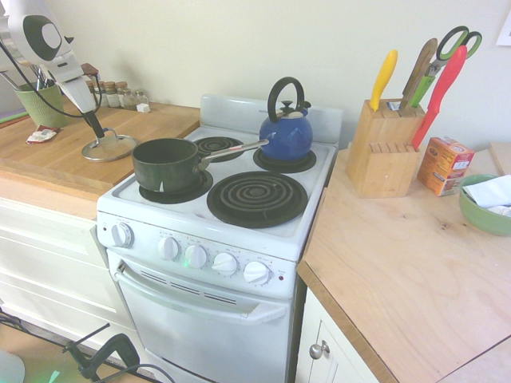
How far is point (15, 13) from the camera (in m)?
0.621
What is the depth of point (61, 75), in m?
0.714
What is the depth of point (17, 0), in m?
0.639
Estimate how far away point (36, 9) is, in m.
0.660
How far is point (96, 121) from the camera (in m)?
0.835
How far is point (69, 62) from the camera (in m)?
0.738
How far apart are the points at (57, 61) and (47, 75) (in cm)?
4.4
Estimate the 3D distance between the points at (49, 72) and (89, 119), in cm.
13.8
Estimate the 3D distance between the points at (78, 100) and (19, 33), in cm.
17.0
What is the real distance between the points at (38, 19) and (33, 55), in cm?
7.4
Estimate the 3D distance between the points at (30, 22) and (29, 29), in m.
0.015
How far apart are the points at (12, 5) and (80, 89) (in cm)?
19.0
